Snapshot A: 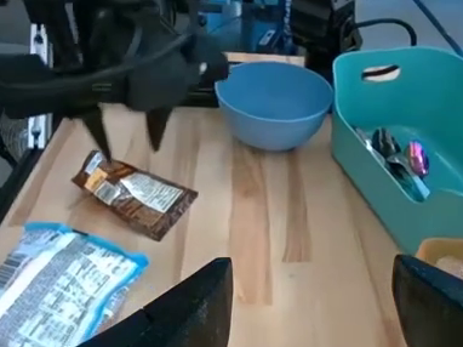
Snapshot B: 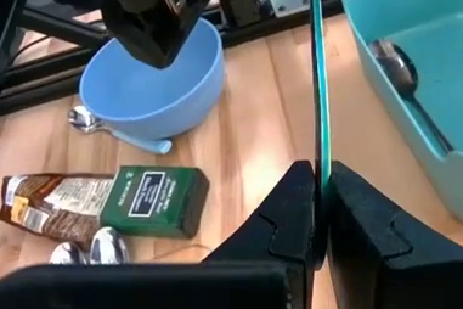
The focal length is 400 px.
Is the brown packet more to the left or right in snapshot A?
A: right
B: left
B
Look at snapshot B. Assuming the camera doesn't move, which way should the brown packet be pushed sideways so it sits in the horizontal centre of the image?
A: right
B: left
A
